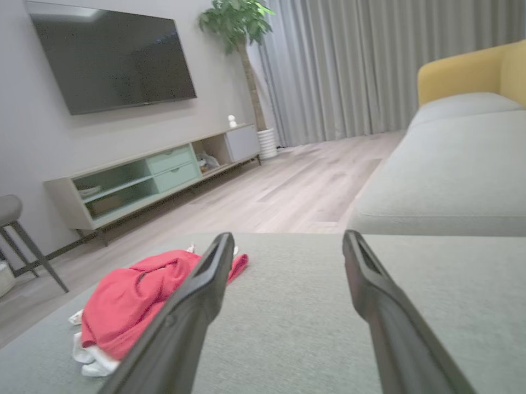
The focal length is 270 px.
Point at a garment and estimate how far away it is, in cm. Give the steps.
Location: (137, 307)
Opposite edges: (91, 346), (163, 253)
Span in pixels = √((163 - 91)² + (346 - 253)²) = 118 px
True span ≈ 14.7 cm
Distance from the camera = focal length · true span / span in pixels = 270 · 14.7 / 118 = 33.6 cm
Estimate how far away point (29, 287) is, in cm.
150.2
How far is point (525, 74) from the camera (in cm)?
137.5
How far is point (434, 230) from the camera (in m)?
0.51
